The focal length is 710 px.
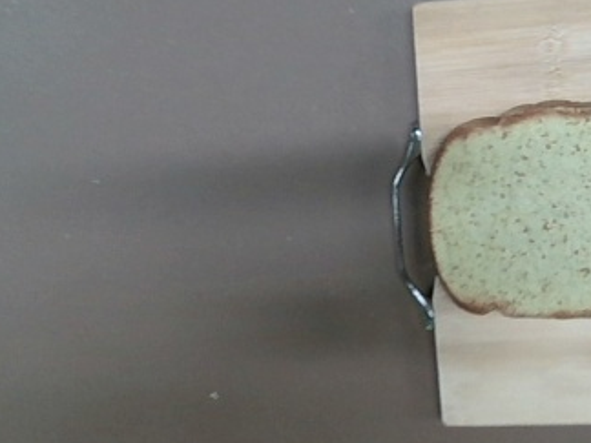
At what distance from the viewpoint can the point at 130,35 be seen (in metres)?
0.403

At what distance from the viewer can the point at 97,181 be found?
429 millimetres

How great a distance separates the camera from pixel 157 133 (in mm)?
413

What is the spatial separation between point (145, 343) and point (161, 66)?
16.9 centimetres

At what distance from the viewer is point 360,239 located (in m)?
0.400

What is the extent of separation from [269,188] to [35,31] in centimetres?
15.9

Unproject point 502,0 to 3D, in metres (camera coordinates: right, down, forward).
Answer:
(0.103, -0.110, 0.340)

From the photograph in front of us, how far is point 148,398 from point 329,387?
11.7 cm

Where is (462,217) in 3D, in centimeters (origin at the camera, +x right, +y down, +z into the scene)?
(8.6, -0.2, 35.5)

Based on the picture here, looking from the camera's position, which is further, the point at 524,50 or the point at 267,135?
the point at 267,135

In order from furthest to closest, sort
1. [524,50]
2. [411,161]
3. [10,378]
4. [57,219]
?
[10,378]
[57,219]
[411,161]
[524,50]

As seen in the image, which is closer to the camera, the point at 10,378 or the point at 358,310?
the point at 358,310

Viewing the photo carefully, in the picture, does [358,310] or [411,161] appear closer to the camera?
[411,161]

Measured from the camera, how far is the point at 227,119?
40.2cm

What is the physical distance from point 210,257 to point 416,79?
0.160m

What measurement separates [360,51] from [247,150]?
3.31 inches

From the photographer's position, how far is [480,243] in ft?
1.167

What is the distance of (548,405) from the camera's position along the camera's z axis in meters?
0.386

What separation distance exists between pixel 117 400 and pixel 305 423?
0.122m

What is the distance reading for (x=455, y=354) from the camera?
0.392 metres

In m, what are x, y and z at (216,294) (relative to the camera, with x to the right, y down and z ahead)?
(-0.046, 0.043, 0.429)

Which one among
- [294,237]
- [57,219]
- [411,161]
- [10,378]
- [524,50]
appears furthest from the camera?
[10,378]

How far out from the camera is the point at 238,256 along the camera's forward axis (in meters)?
0.420
